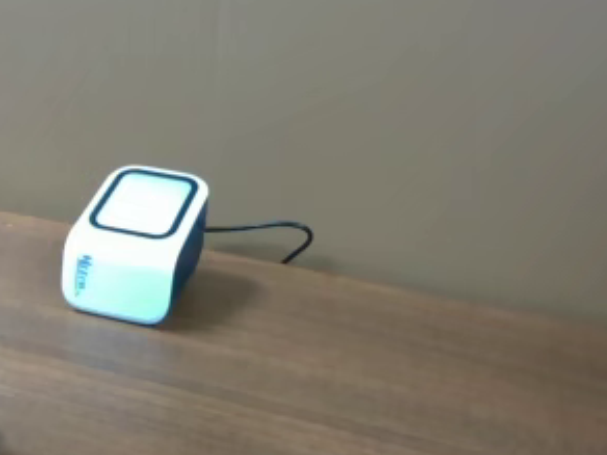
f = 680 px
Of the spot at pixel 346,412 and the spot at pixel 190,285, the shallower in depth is the spot at pixel 346,412.
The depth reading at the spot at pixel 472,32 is 58.0 cm.
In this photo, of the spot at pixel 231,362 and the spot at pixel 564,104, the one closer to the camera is the spot at pixel 231,362.
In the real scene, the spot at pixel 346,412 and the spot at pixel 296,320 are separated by 12.2 cm, point to point.
